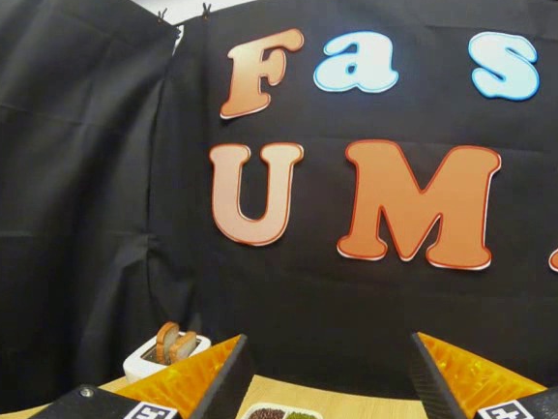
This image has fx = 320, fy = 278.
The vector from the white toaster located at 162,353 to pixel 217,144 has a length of 707 millimetres.
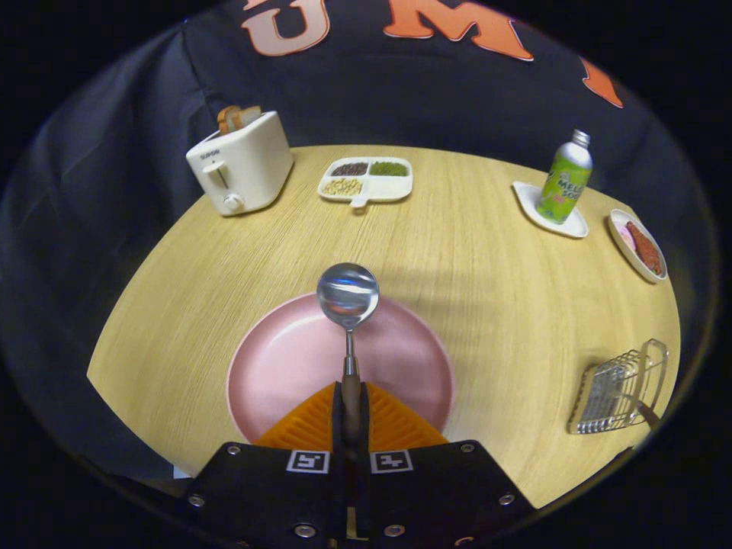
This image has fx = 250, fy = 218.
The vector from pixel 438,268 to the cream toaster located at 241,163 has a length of 339 millimetres.
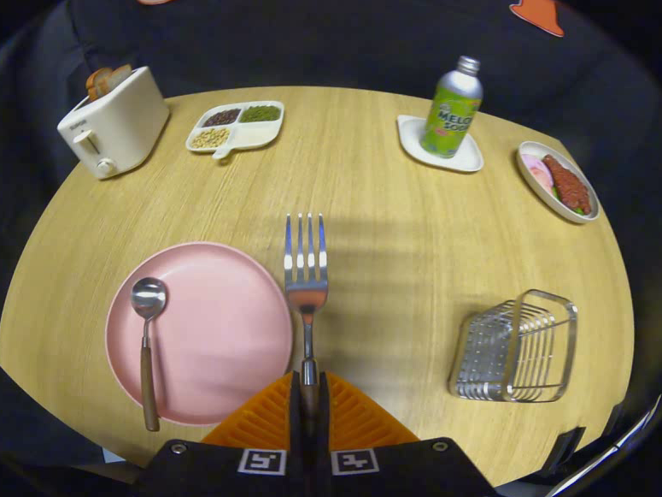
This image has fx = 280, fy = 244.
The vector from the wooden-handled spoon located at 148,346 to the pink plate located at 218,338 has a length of 76 millimetres.
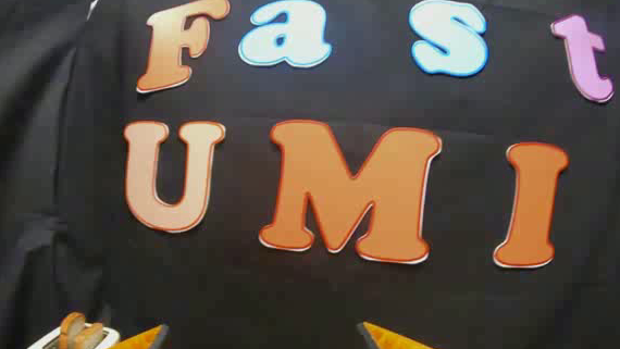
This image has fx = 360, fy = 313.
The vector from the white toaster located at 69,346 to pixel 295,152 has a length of 624 millimetres.
